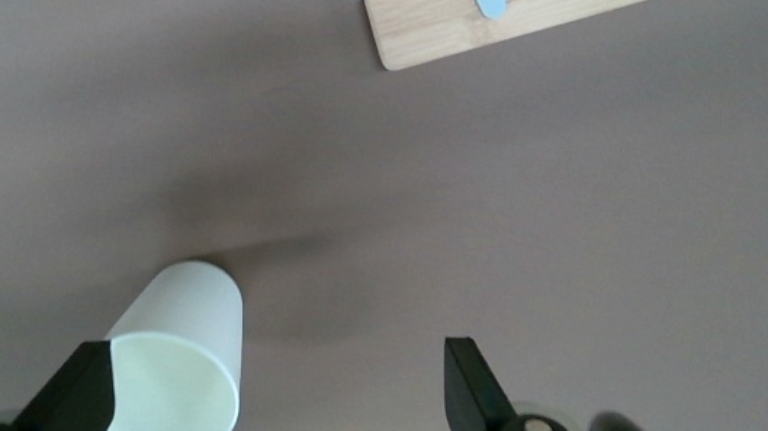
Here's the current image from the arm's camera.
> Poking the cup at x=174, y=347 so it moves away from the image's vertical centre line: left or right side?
Right.
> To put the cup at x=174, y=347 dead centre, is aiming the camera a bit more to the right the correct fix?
No.
